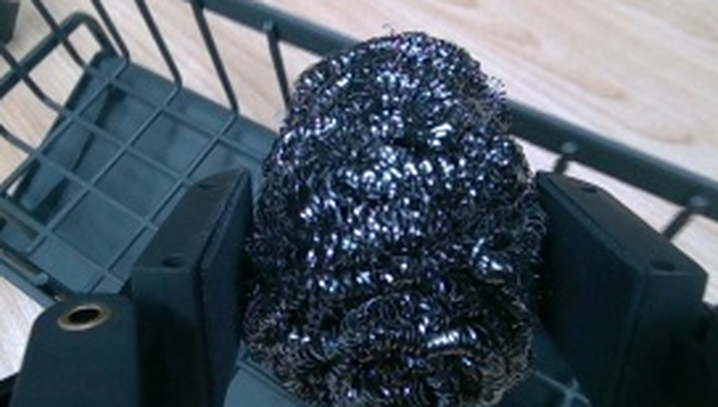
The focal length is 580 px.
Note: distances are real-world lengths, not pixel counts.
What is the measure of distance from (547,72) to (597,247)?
0.200 metres

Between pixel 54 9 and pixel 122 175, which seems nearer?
pixel 122 175

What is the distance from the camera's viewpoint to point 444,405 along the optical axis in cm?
7.8

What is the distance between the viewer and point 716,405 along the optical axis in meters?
0.065

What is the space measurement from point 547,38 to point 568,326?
0.215 metres

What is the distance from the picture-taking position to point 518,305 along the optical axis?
0.258 ft

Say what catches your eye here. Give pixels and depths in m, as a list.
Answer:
- steel wool scourer (394, 236): 0.075 m

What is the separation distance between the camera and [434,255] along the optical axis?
0.248 feet

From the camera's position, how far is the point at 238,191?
0.305 feet

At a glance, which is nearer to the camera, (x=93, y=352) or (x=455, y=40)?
(x=93, y=352)

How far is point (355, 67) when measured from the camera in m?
0.092

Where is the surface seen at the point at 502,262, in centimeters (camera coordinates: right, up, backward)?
(1.9, -0.8, -7.7)

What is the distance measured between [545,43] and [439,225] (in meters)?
0.222

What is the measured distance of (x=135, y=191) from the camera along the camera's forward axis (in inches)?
7.94

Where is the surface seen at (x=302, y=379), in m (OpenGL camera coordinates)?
(-0.008, -0.025, -0.083)

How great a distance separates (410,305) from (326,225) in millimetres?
15

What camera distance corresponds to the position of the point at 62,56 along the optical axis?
0.291 m

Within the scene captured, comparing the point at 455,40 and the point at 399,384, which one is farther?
the point at 455,40
